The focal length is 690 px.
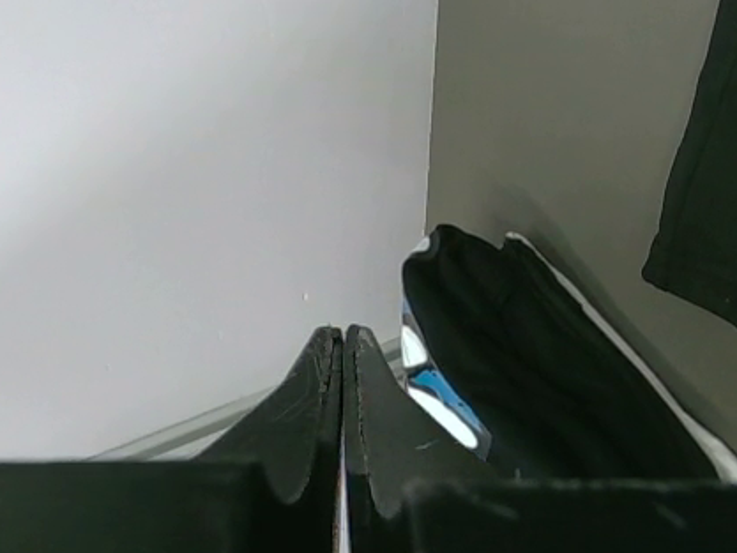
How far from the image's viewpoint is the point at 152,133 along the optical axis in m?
0.37

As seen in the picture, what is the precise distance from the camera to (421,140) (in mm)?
465

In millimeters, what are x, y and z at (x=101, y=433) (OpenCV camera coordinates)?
(-201, 118, 513)

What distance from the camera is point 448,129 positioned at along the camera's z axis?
0.44 m

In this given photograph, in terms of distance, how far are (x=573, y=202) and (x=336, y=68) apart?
0.511ft

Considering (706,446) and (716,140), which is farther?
(706,446)

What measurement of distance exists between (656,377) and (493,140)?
0.15 meters

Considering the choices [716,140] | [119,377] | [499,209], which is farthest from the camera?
[119,377]

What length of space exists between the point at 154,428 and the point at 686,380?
38.8 centimetres

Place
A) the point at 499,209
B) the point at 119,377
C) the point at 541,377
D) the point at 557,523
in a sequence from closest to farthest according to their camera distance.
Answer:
the point at 557,523 < the point at 541,377 < the point at 499,209 < the point at 119,377

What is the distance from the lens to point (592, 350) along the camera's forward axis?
1.069 ft

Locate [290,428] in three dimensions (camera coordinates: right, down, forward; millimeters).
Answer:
(-10, 19, 89)

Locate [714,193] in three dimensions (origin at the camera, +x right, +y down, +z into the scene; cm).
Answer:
(12.5, -3.0, 25.3)

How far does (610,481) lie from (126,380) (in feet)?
1.62

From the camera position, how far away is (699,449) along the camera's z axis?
301mm

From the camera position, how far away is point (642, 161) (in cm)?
29.2

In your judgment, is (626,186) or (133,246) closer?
(626,186)

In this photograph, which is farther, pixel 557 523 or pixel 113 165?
pixel 113 165

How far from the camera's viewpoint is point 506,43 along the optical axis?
35.1 centimetres

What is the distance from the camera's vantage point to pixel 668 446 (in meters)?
0.30

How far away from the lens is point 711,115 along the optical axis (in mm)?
245

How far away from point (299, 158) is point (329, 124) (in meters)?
0.03
